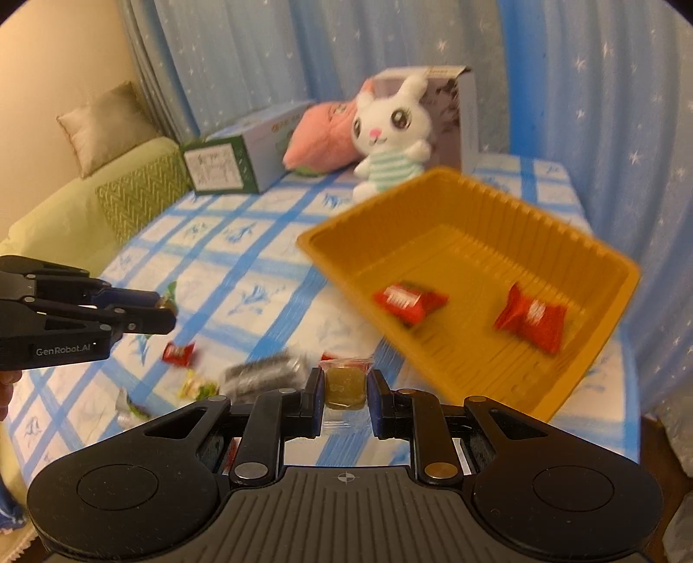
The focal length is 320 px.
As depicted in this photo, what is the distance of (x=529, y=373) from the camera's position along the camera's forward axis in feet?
0.78

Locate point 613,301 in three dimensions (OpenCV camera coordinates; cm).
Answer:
(21.3, 0.1, 19.3)

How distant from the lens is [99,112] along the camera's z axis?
1.01 m

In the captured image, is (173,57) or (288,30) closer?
(288,30)

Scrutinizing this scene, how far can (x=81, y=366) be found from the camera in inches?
13.72

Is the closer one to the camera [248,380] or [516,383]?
[516,383]

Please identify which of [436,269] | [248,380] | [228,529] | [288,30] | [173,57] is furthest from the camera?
[173,57]

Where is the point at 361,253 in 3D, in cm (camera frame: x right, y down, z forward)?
(1.8, -5.1, 35.6)

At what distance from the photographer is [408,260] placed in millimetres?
362

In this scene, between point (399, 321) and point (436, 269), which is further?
point (436, 269)

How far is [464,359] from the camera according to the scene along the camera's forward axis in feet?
0.86

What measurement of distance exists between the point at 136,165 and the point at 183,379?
4.220 ft

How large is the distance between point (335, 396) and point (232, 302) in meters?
0.28

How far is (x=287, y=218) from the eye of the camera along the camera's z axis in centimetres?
48.9

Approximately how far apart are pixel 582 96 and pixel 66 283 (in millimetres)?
761

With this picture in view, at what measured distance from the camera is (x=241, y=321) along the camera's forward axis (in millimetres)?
352

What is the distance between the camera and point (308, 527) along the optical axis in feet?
0.14

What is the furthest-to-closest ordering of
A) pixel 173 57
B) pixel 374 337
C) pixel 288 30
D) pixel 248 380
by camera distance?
pixel 173 57, pixel 288 30, pixel 374 337, pixel 248 380

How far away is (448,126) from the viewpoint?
0.41 meters

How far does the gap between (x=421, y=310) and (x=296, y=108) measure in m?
0.57

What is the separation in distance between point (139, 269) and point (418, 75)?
0.54m

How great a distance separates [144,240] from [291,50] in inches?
24.63

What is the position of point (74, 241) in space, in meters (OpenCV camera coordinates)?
(-1.137, -0.249, 0.996)
